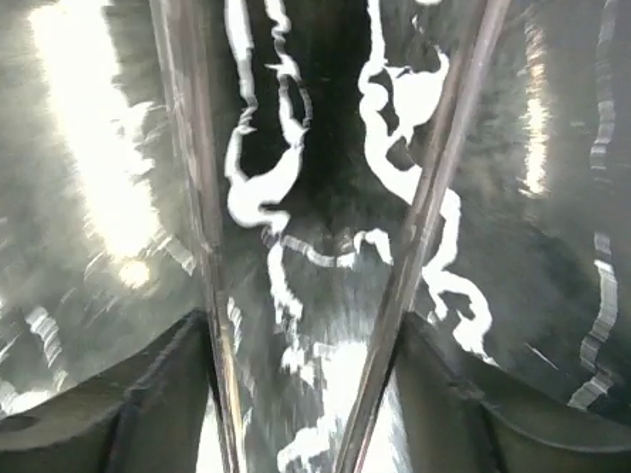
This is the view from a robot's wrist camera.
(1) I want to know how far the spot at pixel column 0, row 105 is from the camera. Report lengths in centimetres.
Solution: 14.0
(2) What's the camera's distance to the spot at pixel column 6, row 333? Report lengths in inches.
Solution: 6.7
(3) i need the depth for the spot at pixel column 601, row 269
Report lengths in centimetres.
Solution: 17.6
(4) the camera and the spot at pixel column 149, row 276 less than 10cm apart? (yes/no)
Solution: No.
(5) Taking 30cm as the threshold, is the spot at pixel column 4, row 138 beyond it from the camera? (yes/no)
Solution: No.
